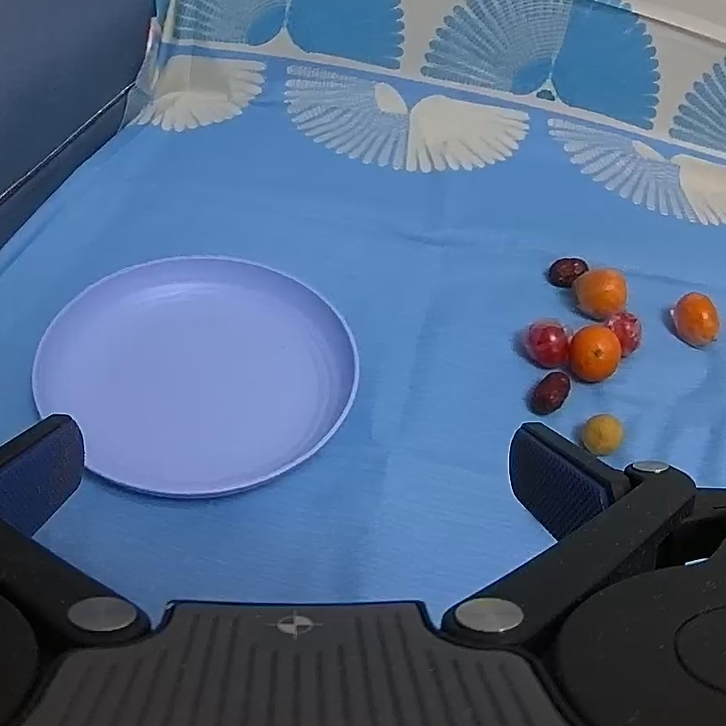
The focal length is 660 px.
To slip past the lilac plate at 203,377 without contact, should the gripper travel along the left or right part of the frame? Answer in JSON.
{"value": "right"}
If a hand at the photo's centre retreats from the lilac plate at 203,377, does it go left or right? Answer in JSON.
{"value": "right"}
